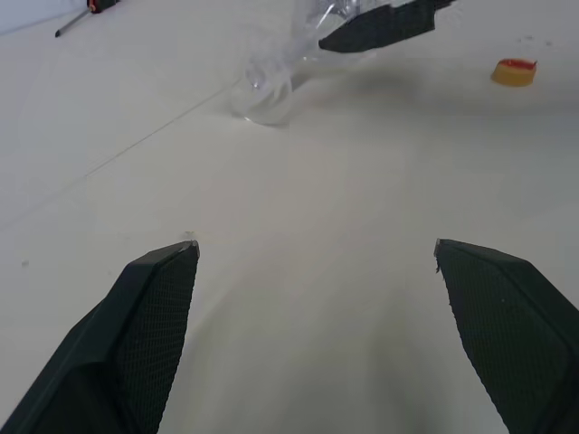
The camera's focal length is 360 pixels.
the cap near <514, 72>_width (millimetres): 22
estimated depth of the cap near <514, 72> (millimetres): 291
